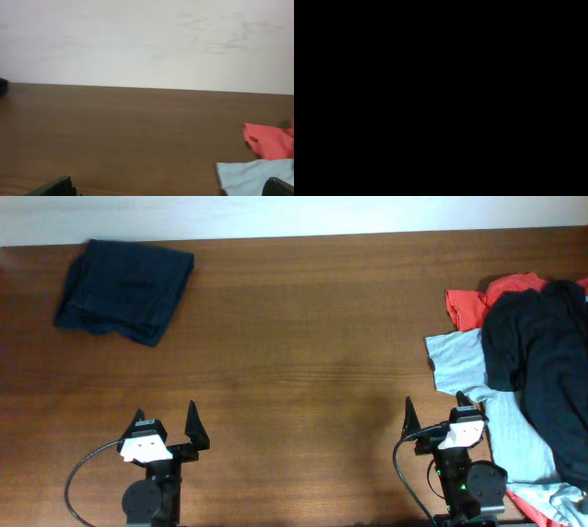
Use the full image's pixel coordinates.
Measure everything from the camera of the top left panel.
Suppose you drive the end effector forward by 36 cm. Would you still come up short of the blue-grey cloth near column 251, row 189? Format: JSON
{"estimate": false}
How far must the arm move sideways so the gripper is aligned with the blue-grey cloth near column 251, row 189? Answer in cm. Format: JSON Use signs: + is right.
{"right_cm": 12.0}
